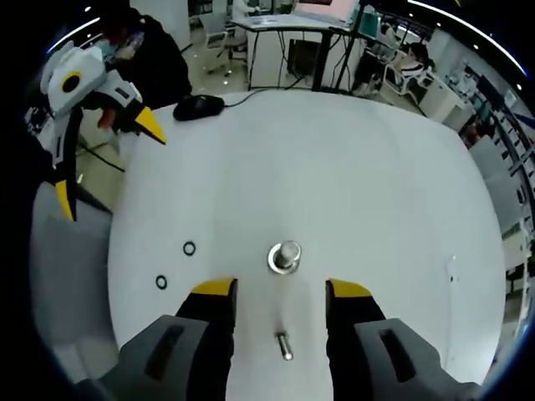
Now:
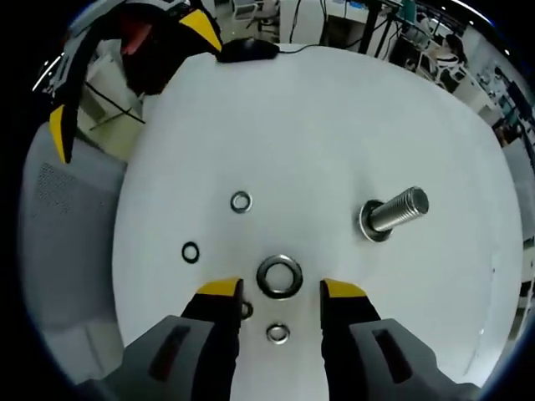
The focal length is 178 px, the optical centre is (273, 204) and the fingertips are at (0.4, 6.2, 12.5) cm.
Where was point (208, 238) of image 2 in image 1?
[173, 271]
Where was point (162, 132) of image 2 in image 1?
[137, 188]
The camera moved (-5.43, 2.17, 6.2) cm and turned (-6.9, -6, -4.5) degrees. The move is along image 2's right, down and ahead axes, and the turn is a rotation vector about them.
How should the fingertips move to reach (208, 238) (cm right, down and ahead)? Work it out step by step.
Same point in image 1: (173, 271)
Lens distortion: too large to triangulate
Depth by eye ≈ 13.9 cm
Right of the camera ≈ -5.4 cm
Down from the camera ≈ 2.8 cm
Offset = (right, down, depth) - fingertips = (-5.4, 2.8, 13.9) - (0.4, 6.2, 12.5) = (-5.8, -3.4, 1.4) cm
Between the fingers? no
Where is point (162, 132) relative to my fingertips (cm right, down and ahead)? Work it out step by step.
Same point in image 1: (137, 188)
Lens distortion: too large to triangulate
Depth by eye ≈ 17.9 cm
Right of the camera ≈ -14.0 cm
Down from the camera ≈ -9.1 cm
Offset = (right, down, depth) - fingertips = (-14.0, -9.1, 17.9) - (0.4, 6.2, 12.5) = (-14.4, -15.3, 5.4) cm
Between the fingers? no
